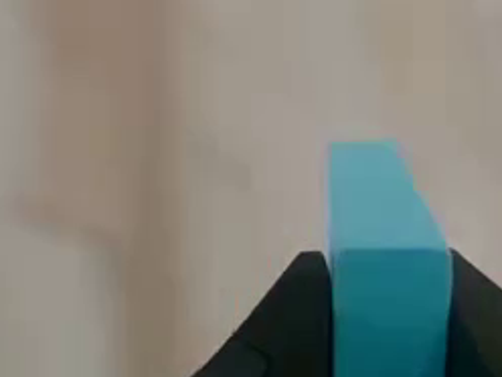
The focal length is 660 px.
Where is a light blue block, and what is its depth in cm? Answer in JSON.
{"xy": [385, 258], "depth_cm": 8.4}
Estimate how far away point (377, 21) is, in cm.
36.2
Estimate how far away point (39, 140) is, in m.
0.353
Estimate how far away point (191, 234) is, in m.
0.334
